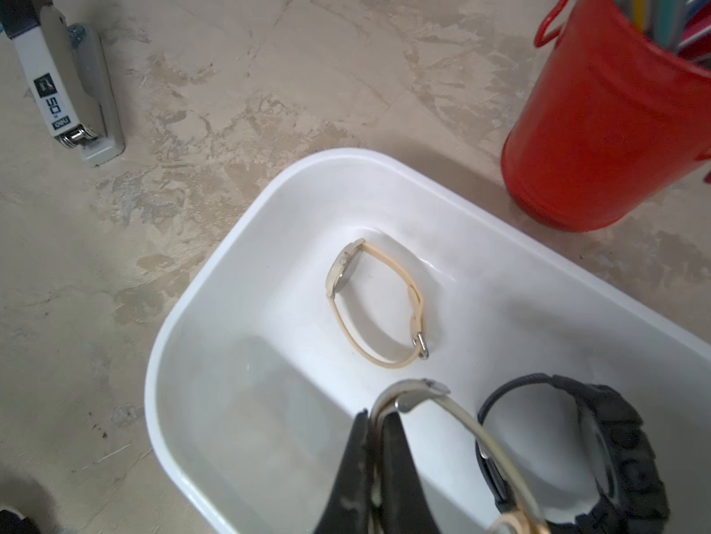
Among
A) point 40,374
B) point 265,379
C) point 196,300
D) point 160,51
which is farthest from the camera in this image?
point 160,51

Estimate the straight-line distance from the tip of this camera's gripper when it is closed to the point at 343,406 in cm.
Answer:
9.9

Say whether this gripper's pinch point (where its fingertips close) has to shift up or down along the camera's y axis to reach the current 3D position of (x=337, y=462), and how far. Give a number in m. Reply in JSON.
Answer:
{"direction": "down", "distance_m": 0.059}

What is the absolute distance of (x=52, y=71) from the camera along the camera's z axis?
9.45 inches

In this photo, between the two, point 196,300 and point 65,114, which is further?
point 65,114

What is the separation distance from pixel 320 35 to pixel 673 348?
1.057ft

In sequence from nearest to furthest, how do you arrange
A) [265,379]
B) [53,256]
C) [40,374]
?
[265,379] → [40,374] → [53,256]

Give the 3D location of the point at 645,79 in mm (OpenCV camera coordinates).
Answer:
(105, -63, 101)

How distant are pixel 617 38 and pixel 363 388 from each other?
0.637ft

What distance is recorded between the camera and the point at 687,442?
128mm

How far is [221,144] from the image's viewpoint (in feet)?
0.841

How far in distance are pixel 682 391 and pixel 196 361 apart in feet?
0.770

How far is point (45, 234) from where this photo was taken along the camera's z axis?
0.258 metres

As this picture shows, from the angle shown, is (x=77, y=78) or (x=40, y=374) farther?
(x=77, y=78)

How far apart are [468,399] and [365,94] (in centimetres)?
23.0

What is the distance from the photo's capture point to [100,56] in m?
0.295

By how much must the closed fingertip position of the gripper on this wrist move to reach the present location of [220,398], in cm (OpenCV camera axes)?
(-8.0, 1.6, 7.3)

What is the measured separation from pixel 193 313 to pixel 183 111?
0.197 metres

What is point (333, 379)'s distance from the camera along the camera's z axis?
19.3cm

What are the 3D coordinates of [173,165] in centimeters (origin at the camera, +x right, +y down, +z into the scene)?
(-14.9, -7.8, 25.8)

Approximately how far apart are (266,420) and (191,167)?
19.3 cm

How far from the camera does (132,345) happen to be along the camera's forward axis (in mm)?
223

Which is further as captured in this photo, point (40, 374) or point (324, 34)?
point (324, 34)

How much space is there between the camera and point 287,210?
181 millimetres

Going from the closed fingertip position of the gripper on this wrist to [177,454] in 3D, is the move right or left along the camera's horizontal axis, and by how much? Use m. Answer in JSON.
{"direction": "left", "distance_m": 0.082}

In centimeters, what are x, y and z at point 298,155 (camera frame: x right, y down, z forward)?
(-4.5, -8.4, 24.4)

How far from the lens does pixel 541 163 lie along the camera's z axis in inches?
6.60
